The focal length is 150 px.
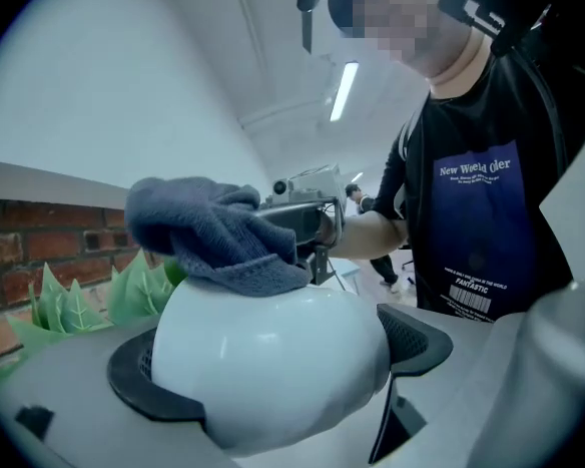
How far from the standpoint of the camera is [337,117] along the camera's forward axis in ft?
7.56

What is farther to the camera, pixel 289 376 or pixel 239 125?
pixel 239 125

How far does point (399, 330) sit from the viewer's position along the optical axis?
0.06 meters

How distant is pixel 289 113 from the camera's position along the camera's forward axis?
1.86m

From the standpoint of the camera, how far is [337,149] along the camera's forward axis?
3321 millimetres

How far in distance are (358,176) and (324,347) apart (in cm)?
428.0

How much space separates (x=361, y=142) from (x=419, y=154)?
13.216ft

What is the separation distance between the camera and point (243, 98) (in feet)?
5.21

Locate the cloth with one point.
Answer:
[214, 240]

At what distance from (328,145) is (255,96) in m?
2.12

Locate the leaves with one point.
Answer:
[75, 301]

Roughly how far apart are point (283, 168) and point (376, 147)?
244.6cm

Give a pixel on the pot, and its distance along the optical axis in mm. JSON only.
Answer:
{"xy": [264, 366], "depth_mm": 43}

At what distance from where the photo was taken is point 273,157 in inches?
127.03

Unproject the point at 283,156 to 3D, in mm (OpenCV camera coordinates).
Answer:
(-189, -1759, 3248)

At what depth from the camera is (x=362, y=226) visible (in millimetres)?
282

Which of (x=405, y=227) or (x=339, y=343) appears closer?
(x=339, y=343)

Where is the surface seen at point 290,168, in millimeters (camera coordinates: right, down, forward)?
(-32, -1533, 3418)

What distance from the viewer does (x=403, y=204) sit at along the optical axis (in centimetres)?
25.5

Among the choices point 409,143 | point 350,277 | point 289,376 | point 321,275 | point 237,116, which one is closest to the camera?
point 289,376
